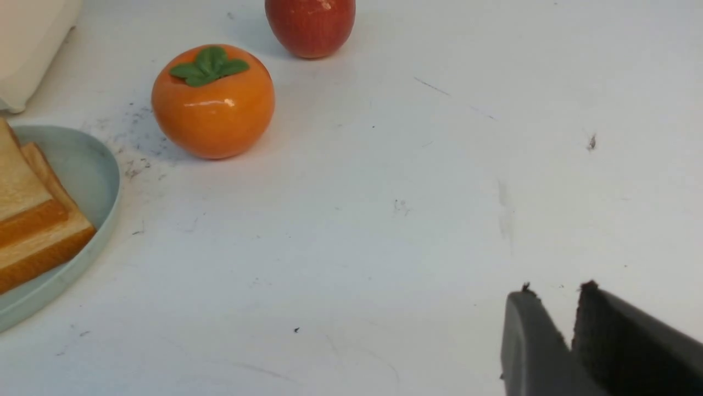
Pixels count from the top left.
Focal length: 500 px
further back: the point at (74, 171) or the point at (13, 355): The point at (74, 171)
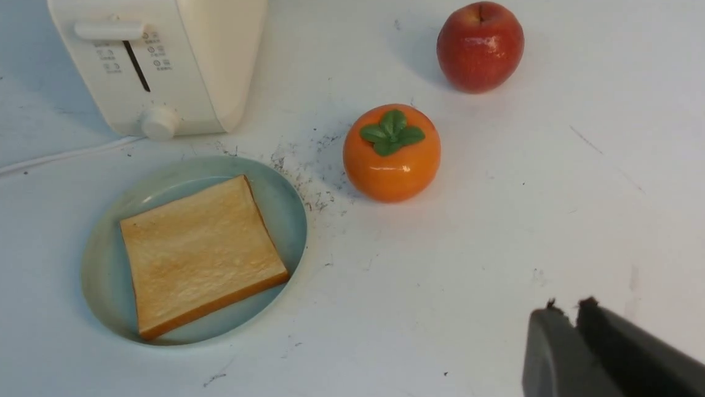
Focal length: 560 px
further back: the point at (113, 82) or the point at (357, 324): The point at (113, 82)
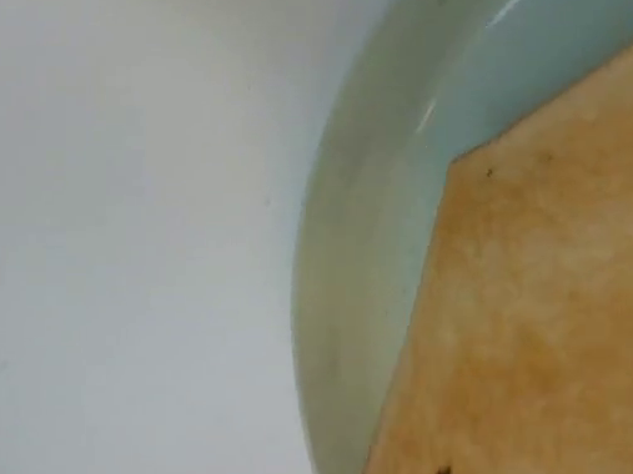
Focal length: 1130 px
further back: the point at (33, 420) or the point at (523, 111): The point at (33, 420)
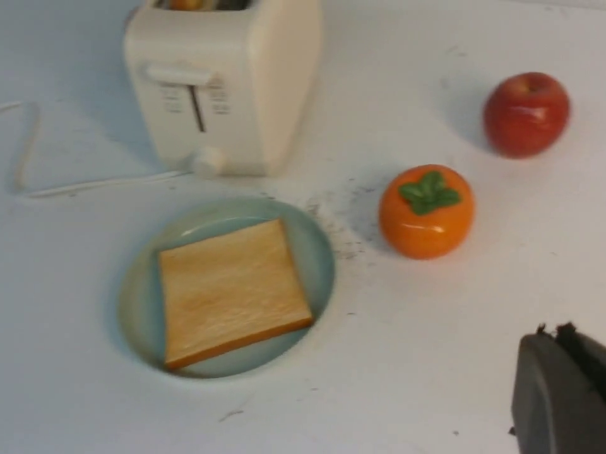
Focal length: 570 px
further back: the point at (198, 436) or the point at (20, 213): The point at (20, 213)
